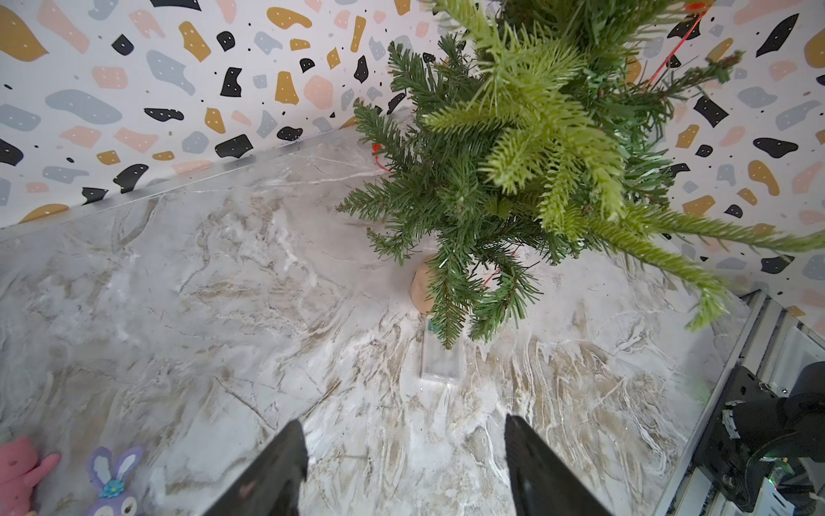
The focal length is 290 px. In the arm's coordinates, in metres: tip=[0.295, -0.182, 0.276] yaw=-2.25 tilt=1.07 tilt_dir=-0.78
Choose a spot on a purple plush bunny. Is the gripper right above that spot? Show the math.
Purple plush bunny: pixel (116, 493)
Where the gripper would land: (364, 464)
Offset right in the image ≈ -0.215 m
Offset up in the image ≈ -0.020 m
Image right, in the arm's axes = (cos(yaw), sin(yaw)) = (cos(-2.25), sin(-2.25)) = (-0.628, -0.778)
Image up, in the arm's axes = (-sin(yaw), cos(yaw)) = (0.778, -0.628)
Move = offset right × image right + offset up × image up = -0.215 × (-0.628, -0.778) + (-0.020) × (0.778, -0.628) = (0.119, 0.180) m
Target = tip + move = (0.295, -0.182) + (0.119, 0.180) = (0.414, -0.002) m
Distance to move = √(0.119² + 0.180²) = 0.216 m
Lined up (within 0.02 m)? 0.216 ≥ 0.02, so no
